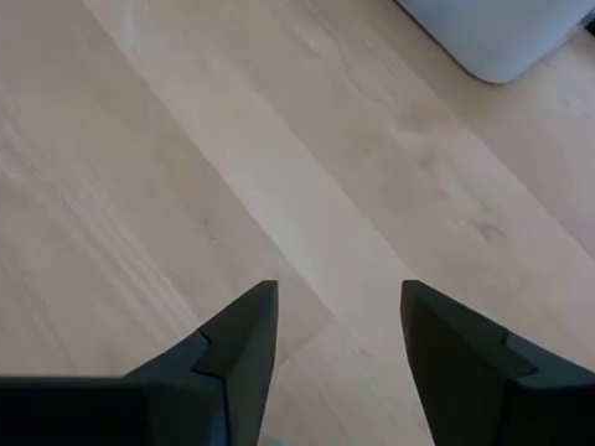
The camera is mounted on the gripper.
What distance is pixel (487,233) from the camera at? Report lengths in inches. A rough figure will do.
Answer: Roughly 8 inches.
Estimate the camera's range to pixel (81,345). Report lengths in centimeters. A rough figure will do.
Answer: Roughly 16 centimeters.
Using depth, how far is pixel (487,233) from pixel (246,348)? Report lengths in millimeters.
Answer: Roughly 184 millimeters.
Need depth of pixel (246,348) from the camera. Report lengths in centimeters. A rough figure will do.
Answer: Roughly 7 centimeters.
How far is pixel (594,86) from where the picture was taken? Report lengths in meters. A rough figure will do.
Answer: Roughly 0.28 meters.
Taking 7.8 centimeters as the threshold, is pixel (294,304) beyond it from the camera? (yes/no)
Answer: Yes.
